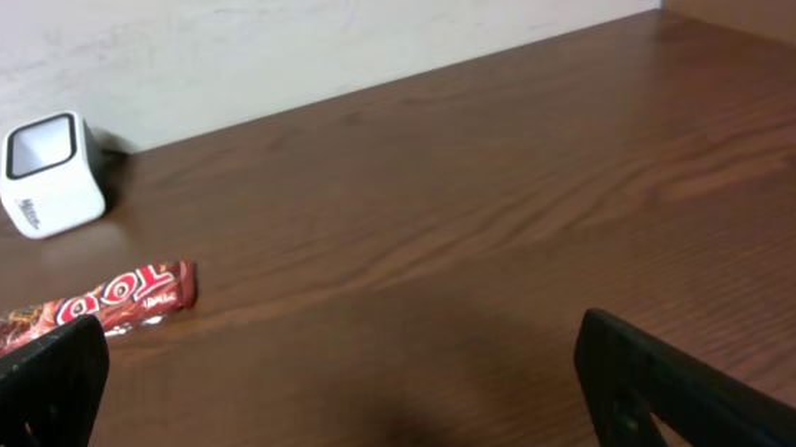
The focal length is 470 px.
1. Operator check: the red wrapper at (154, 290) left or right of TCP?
left
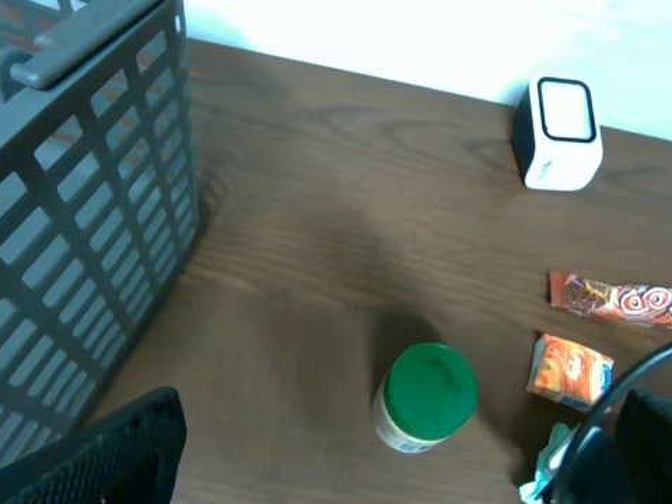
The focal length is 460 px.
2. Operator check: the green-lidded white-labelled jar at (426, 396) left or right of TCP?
right
